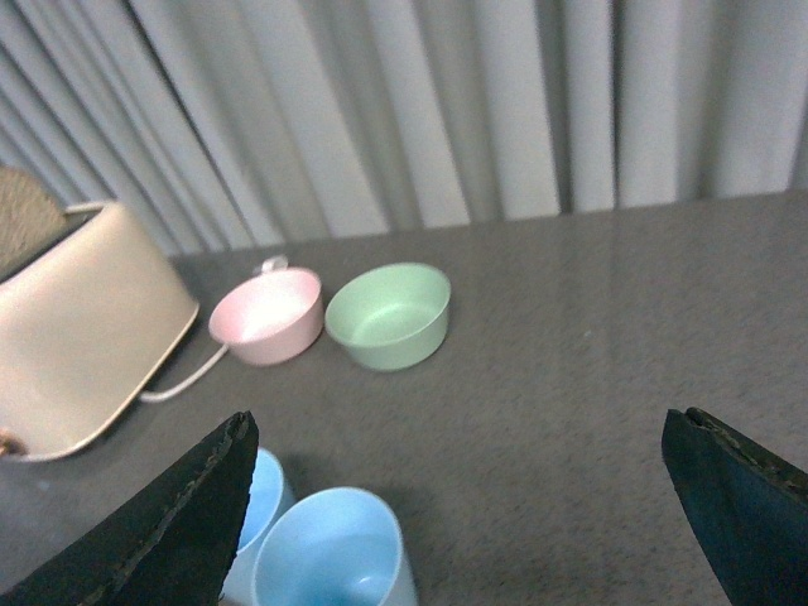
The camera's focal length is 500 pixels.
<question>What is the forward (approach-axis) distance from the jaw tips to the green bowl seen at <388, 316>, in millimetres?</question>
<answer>362 millimetres</answer>
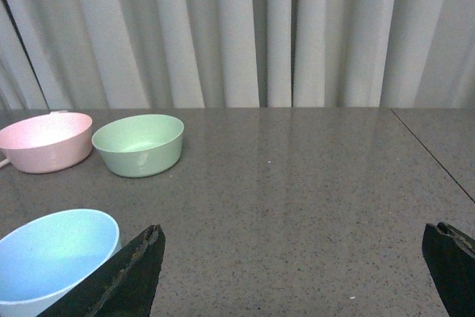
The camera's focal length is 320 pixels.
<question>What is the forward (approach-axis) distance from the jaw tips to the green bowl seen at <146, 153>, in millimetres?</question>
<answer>259 millimetres</answer>
